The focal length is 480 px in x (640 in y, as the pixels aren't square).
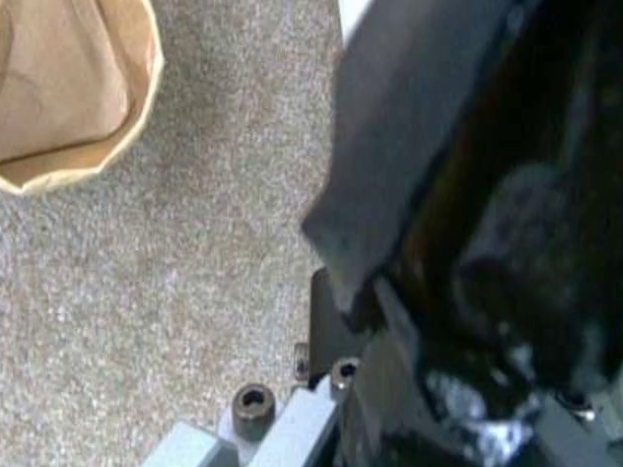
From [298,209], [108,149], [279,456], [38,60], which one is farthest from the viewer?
[298,209]

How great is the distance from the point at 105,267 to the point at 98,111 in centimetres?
5.8

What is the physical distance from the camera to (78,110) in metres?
0.238

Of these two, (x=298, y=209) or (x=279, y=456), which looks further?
(x=298, y=209)

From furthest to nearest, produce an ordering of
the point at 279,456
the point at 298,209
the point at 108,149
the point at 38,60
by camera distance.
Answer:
the point at 298,209 → the point at 38,60 → the point at 108,149 → the point at 279,456

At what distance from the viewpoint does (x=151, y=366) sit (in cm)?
25.2

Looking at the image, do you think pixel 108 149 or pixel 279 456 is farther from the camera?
pixel 108 149

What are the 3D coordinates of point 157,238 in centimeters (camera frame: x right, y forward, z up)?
(-8.0, 25.6, -0.2)

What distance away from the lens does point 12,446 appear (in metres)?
0.233

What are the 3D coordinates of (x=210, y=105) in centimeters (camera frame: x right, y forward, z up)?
(-5.4, 26.6, 5.2)

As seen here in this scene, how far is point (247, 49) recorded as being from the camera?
0.273 meters

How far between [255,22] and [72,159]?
120 mm

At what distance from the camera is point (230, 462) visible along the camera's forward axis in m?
0.082

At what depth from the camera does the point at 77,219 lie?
246 millimetres

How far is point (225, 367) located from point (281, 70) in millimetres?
128

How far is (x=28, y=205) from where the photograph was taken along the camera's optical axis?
0.788ft

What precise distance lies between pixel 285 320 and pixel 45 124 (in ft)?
0.456

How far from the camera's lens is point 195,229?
0.261 m

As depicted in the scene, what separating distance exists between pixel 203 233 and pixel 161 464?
191 millimetres

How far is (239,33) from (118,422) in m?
0.167

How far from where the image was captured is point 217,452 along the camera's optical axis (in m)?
0.079

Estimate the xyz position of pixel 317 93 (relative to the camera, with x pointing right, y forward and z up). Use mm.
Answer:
(5, 283, 61)

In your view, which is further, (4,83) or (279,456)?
(4,83)
